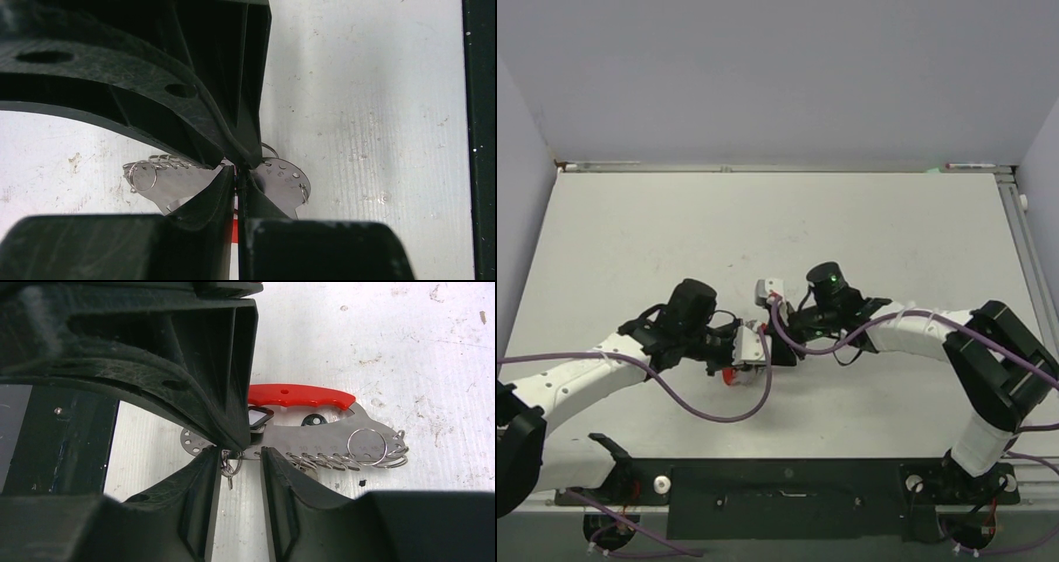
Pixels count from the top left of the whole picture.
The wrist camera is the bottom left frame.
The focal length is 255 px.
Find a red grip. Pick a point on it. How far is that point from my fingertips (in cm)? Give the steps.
Where the fingertips would meet: at (240, 452), depth ≈ 14.9 cm
Red grip: at (297, 396), depth ≈ 20.6 cm
Forward = object depth - fingertip depth = 20.6 - 14.9 = 5.7 cm
Right of the fingertips ≈ 4.5 cm
Down from the fingertips ≈ -3.9 cm
Distance = √(forward² + right² + down²) = √(5.7² + 4.5² + (-3.9)²) = 8.2 cm
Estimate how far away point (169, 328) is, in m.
0.071
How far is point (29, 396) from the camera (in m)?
0.315
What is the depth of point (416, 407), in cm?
20.0
